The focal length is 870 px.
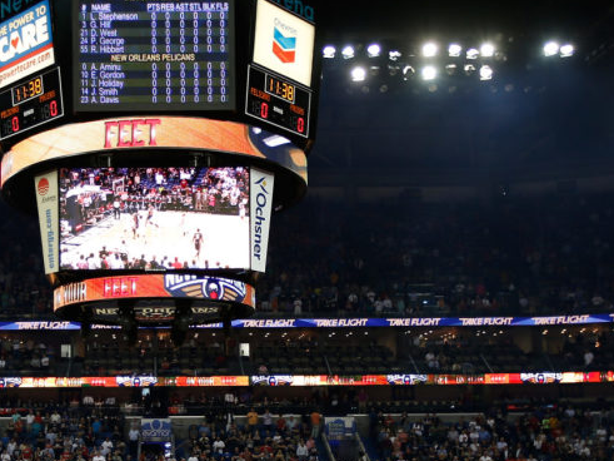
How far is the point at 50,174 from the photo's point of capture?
14700mm

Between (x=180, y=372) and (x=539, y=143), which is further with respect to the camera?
(x=539, y=143)

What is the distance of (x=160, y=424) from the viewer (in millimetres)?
34783

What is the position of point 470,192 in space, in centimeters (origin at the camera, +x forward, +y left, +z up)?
(4821, -837, 185)

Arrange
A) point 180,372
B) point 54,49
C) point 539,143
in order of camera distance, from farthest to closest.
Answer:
point 539,143 > point 180,372 > point 54,49

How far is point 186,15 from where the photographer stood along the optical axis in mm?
14351

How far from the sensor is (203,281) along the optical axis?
14708 millimetres

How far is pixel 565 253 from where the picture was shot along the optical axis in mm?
43683

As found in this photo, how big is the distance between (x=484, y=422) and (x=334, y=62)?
17.2m

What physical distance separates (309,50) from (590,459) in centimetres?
2485

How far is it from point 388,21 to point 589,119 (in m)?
22.7

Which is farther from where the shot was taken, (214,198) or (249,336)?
(249,336)

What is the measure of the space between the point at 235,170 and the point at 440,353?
2697 centimetres

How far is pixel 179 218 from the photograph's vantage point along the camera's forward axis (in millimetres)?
14527

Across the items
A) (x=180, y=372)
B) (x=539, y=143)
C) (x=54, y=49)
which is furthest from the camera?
(x=539, y=143)

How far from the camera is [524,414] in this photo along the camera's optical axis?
38605mm

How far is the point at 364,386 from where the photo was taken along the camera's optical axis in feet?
133

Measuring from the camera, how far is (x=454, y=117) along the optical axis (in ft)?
159

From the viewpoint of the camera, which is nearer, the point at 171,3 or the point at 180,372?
the point at 171,3

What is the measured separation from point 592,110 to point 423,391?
15.0 m

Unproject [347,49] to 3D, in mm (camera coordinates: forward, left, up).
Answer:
(26082, -1020, 5087)

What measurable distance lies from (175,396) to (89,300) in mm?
25169

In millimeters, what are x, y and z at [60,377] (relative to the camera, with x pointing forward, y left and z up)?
(35620, 10504, -6231)
